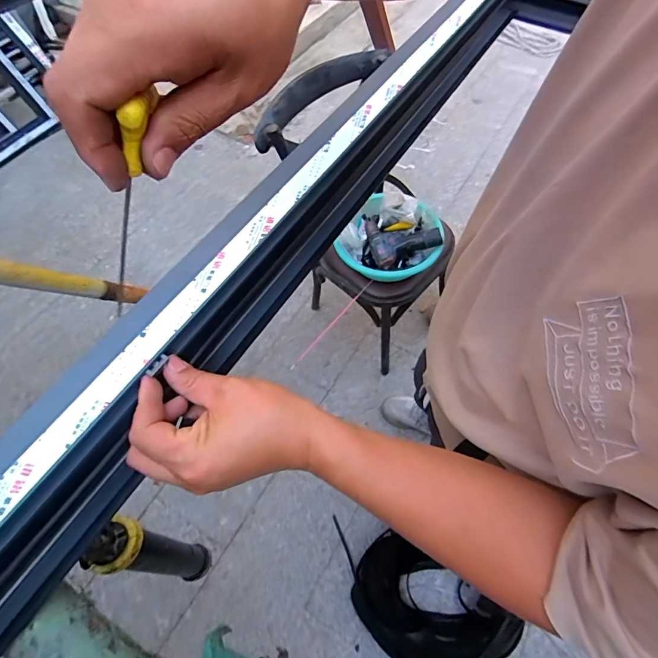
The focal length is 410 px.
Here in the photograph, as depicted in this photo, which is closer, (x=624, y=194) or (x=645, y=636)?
(x=624, y=194)

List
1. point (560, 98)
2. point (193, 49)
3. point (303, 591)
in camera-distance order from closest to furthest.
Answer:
point (193, 49), point (560, 98), point (303, 591)

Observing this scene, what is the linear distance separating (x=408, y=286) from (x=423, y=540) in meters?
0.936

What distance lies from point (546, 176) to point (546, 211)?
0.030m

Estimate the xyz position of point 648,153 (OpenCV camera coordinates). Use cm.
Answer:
(16.4, -9.0, 19.1)

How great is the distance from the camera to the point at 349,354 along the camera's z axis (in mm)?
1546

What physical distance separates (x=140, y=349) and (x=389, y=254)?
86.0cm

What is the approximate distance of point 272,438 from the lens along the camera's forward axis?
1.041ft

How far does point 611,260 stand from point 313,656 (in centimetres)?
132.6

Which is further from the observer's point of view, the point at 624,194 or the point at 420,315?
the point at 420,315

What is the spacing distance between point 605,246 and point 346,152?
1.021ft

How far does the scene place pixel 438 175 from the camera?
1.932 meters

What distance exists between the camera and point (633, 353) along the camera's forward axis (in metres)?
0.185

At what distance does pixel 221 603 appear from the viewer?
1245mm

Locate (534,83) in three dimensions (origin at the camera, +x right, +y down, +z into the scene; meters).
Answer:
(1.233, -1.468, 2.260)

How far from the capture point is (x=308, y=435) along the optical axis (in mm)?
325

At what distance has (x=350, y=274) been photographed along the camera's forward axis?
1180mm

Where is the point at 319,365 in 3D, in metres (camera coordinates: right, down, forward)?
(-0.029, 0.129, 1.536)

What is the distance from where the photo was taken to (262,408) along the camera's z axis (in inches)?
12.57

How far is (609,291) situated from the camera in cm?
19.9

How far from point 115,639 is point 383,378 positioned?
1219 mm

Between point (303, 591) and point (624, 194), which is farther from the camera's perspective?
point (303, 591)

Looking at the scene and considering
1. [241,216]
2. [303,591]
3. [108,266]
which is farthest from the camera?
[108,266]
